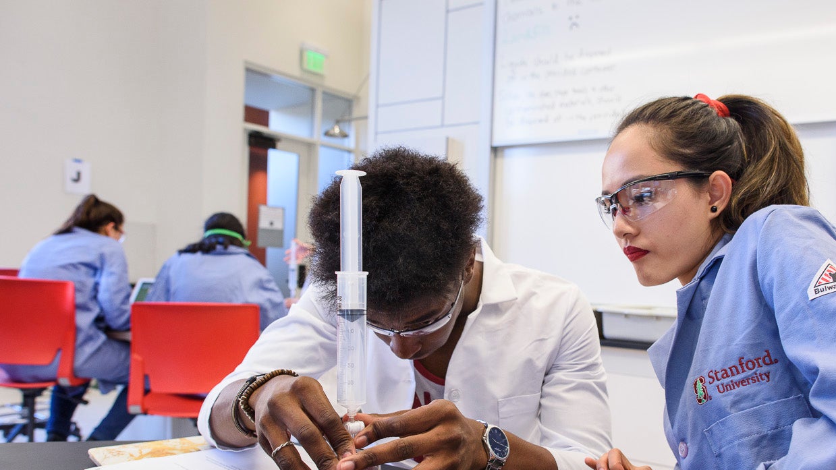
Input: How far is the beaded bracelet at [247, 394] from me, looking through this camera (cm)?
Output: About 83.2 cm.
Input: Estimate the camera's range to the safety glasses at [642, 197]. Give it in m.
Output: Approximately 0.851 m.
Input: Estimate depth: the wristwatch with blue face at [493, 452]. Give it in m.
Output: Estimated at 0.784 m.
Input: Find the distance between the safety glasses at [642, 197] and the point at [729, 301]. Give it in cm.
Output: The distance is about 16.0 cm.
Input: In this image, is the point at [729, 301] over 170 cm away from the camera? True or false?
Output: false
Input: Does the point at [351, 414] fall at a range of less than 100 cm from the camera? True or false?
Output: true
